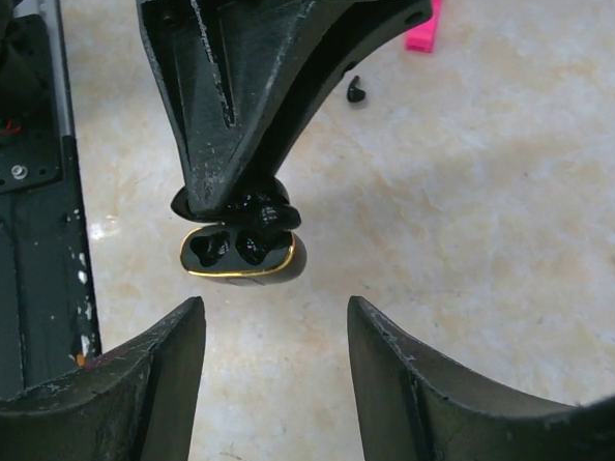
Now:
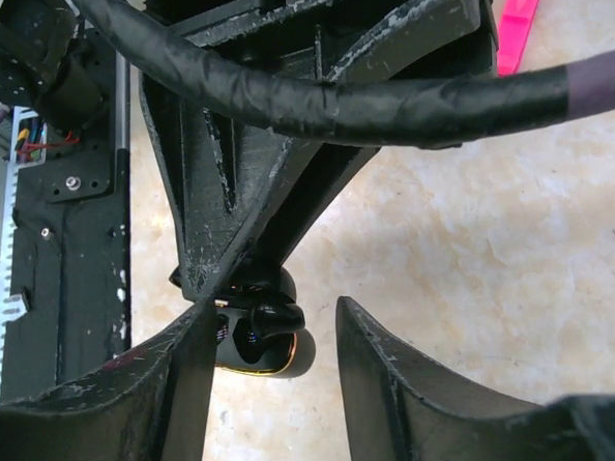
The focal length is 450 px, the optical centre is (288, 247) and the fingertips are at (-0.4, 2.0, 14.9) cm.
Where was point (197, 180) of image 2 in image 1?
[195, 106]
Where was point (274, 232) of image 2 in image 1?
[266, 148]
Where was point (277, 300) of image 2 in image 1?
[275, 202]
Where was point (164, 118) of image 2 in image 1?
[161, 52]
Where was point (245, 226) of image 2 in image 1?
[246, 136]
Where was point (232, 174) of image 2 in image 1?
[230, 94]
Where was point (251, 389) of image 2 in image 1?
[223, 348]
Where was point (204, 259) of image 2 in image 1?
[209, 172]
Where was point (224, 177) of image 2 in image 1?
[223, 96]
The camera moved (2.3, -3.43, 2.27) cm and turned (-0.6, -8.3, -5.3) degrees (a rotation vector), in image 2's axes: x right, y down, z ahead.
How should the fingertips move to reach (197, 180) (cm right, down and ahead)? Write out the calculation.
Same point in image 1: (195, 106)
Lens distortion: small
With the camera's turn undone = (195, 106) rotated by (0.6, 8.3, 5.3) degrees = (275, 98)
Disparity in y = 98 - 180 = -82 px
Pixels from centre = 98 - 247 = -149 px
Depth = (focal length × move down - pixels from centre × move ahead) / disparity = (450 × (-3.43) - (-149) × 2.27) / (-82) = (-1543.5 - (-338.23)) / (-82) = -1205.27 / (-82) = 14.7 cm
Right of the camera = (x - centre x) × depth / focal length = (197 - 288) × 14.7 / 450 = -3.0 cm
Down from the camera = (y - centre y) × depth / focal length = (180 - 247) × 14.7 / 450 = -2.2 cm
From the fingertips = (right, down, depth) - fingertips = (-3.0, -2.2, 14.7) - (-0.4, 2.0, 14.9) = (-2.6, -4.2, -0.2) cm
Would the fingertips close on that exact spot? no
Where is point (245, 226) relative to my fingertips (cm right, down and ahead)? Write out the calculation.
Same point in image 1: (246, 136)
Lens distortion: small
With the camera's turn undone = (246, 136) rotated by (0.6, 8.3, 5.3) degrees = (322, 131)
Disparity in y = 131 - 226 = -95 px
Pixels from centre = 131 - 247 = -116 px
Depth = (focal length × move down - pixels from centre × move ahead) / disparity = (450 × (-3.43) - (-116) × 2.27) / (-95) = (-1543.5 - (-263.32)) / (-95) = -1280.18 / (-95) = 13.5 cm
Right of the camera = (x - centre x) × depth / focal length = (245 - 288) × 13.5 / 450 = -1.3 cm
Down from the camera = (y - centre y) × depth / focal length = (226 - 247) × 13.5 / 450 = -0.6 cm
From the fingertips = (right, down, depth) - fingertips = (-1.3, -0.6, 13.5) - (-0.4, 2.0, 14.9) = (-0.9, -2.6, -1.4) cm
Would the fingertips close on that exact spot? no
